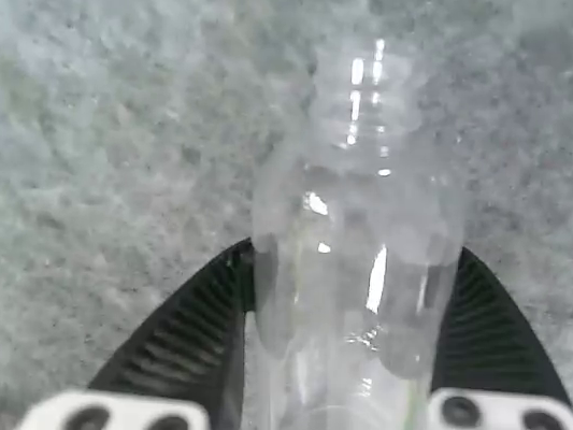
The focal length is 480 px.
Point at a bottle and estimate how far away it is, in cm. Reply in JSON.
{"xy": [358, 206], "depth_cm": 12.0}
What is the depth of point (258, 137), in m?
0.124
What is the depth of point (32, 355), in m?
0.152
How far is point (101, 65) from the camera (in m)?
0.117
